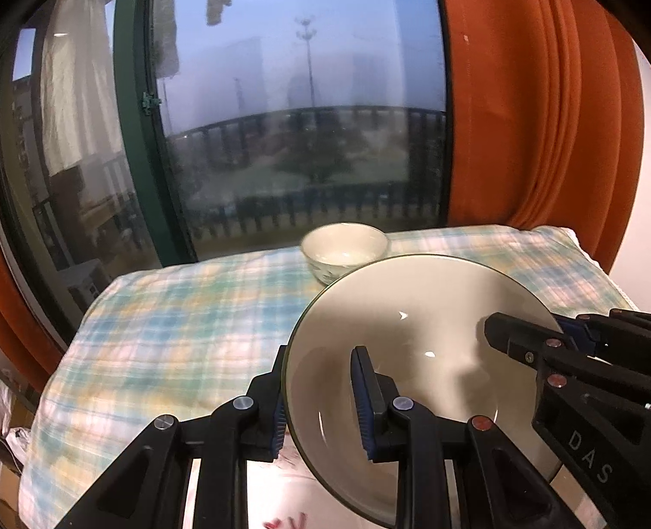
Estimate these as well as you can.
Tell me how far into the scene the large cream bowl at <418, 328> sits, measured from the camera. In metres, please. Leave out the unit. 0.139
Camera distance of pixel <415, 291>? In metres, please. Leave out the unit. 0.135
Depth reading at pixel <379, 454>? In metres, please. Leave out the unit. 0.060
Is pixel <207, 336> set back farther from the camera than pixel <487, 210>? no
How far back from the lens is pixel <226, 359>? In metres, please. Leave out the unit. 0.291
